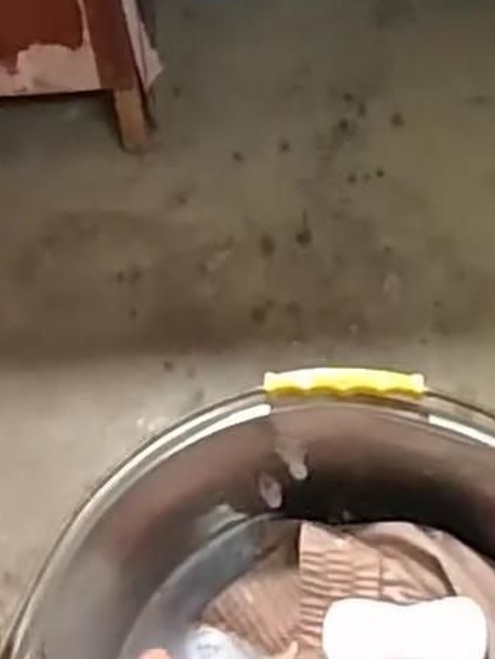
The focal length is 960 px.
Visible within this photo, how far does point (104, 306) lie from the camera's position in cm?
96.2

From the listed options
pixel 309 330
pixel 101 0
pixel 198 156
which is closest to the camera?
pixel 101 0

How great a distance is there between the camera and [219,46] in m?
1.093

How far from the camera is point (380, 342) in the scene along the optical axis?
920 millimetres

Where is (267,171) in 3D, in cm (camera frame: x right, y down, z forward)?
(2.1, -17.1, 103.2)

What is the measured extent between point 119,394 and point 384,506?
35.2 centimetres

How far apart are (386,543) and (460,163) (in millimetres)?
535

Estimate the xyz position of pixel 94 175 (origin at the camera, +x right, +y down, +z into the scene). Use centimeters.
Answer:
(-16.7, -16.8, 103.9)

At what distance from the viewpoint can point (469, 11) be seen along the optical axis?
1.109 m

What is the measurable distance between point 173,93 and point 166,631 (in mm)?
628

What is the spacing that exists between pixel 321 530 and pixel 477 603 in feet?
0.325

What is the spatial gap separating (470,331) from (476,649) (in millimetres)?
412

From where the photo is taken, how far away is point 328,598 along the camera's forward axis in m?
0.601

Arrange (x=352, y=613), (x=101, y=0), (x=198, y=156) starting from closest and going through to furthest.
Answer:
(x=352, y=613), (x=101, y=0), (x=198, y=156)

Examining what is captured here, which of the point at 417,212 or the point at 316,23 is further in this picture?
the point at 316,23

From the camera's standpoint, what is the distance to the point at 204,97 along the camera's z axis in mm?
1068

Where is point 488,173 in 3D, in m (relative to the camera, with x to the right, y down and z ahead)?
(0.255, -0.165, 1.005)

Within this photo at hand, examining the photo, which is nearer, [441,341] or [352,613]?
[352,613]

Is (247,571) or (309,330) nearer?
(247,571)

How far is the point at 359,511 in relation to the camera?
64.0cm

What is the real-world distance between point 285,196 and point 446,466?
1.488 ft

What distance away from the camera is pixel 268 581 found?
0.633m

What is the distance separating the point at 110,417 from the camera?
906mm
